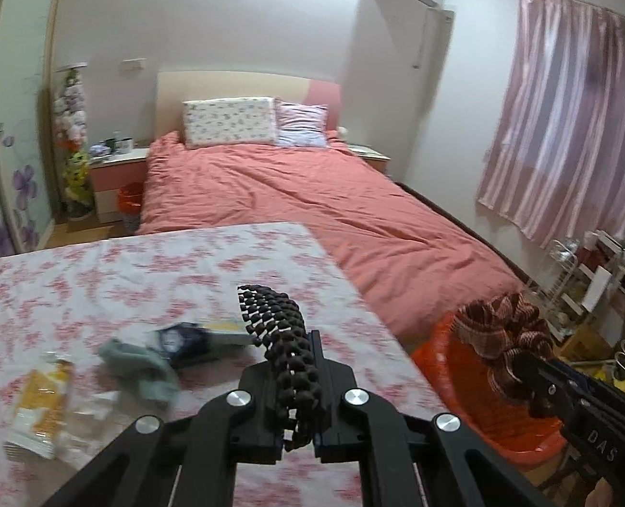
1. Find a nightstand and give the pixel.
116,168
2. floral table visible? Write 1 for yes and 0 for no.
1
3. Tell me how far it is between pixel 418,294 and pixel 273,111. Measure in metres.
1.76 m.
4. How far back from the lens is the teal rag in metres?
0.21 m.
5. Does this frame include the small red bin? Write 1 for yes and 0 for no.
1
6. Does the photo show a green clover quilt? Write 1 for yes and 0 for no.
0
